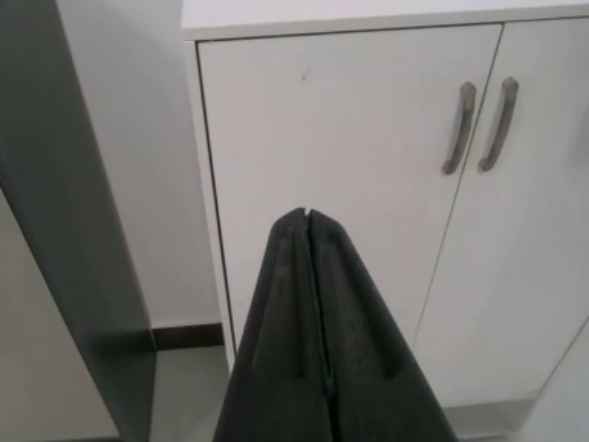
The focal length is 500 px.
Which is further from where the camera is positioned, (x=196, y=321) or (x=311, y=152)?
(x=196, y=321)

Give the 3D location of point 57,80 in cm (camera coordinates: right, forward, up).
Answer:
(-27.5, 57.7, 16.2)

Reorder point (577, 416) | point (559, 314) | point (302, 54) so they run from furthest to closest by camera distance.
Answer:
point (577, 416)
point (559, 314)
point (302, 54)

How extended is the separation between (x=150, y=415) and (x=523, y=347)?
26.13 inches

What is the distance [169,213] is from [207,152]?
40.9 centimetres

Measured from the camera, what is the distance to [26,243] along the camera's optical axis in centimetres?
47.9

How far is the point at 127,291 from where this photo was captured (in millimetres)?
838

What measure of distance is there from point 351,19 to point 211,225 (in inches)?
8.96

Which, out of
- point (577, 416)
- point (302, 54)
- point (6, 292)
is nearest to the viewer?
point (302, 54)

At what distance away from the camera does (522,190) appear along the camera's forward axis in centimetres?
52.9

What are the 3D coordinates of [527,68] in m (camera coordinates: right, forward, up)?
(0.191, 0.438, 0.126)

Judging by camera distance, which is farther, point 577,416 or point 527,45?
point 577,416

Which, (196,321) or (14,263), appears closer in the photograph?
(14,263)

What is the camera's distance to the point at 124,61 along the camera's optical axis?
0.663 meters

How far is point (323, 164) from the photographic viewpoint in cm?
47.4

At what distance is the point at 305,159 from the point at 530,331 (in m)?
0.439

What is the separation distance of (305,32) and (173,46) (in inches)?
12.76

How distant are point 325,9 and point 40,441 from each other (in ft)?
2.399

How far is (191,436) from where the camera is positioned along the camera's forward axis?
0.913m

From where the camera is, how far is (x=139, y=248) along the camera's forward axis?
869 mm

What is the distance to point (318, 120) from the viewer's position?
0.442 m

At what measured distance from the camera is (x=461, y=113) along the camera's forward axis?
0.461 m

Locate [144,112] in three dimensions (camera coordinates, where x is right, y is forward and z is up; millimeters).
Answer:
(-214, 713, 153)
